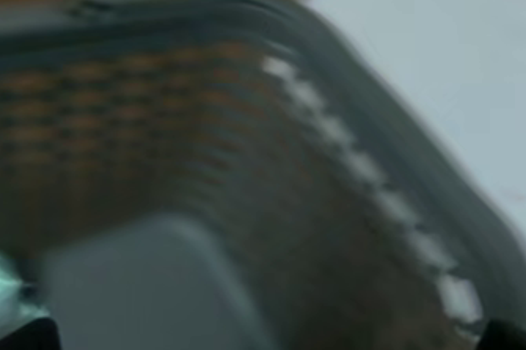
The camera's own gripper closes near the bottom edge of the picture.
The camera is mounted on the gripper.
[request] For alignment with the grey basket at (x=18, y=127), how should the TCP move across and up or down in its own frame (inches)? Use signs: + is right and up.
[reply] (-6.2, -1.9)
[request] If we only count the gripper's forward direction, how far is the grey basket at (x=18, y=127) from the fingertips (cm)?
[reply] 22.7
